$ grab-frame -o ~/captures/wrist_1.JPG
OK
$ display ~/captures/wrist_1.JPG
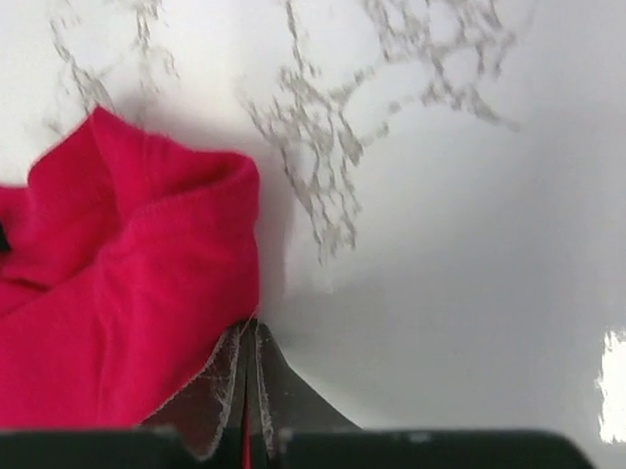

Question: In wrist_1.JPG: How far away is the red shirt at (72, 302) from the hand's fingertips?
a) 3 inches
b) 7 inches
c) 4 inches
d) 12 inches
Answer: a

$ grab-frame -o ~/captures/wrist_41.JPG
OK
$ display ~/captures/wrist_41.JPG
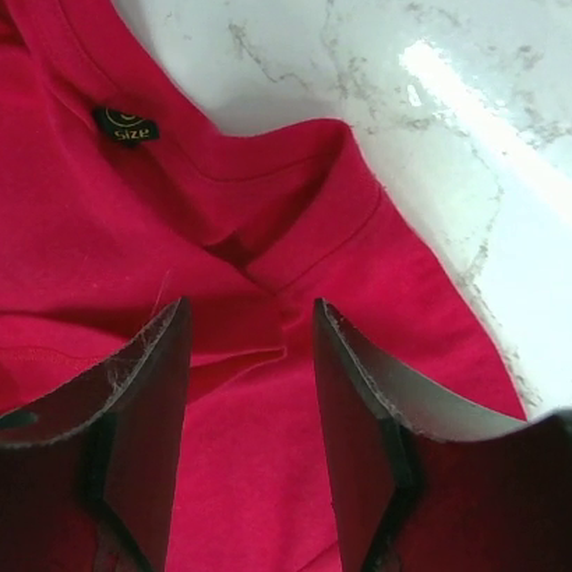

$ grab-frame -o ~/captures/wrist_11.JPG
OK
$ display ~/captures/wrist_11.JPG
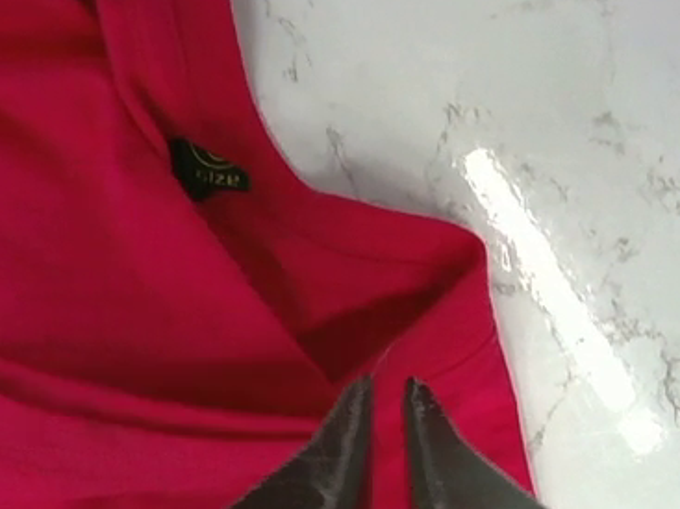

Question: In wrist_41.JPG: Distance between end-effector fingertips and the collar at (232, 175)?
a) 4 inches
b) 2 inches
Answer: b

